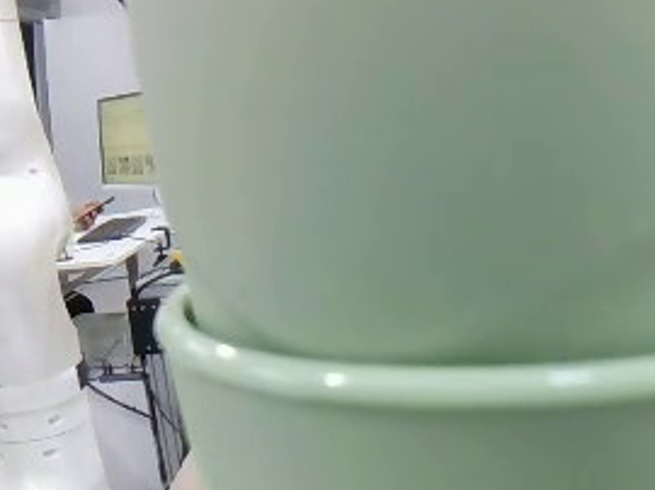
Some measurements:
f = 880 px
the spot at pixel (423, 454) range from camera (metres)	0.06
further back: the spot at pixel (129, 248) or the spot at pixel (394, 258)	spot at pixel (129, 248)
camera proximity the spot at pixel (294, 411) vs the spot at pixel (107, 110)	spot at pixel (294, 411)
